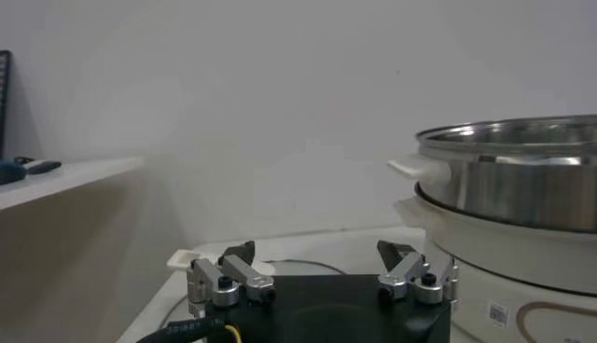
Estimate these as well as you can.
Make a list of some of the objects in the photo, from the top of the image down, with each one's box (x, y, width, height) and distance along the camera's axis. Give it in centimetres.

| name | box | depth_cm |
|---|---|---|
| stainless steel steamer pot | [389, 115, 208, 118] | 24.9 |
| white electric cooker | [389, 115, 208, 228] | 26.7 |
| white shelf | [0, 158, 143, 52] | 45.4 |
| black plastic object | [0, 160, 27, 25] | 41.5 |
| black plastic object | [27, 161, 35, 13] | 50.3 |

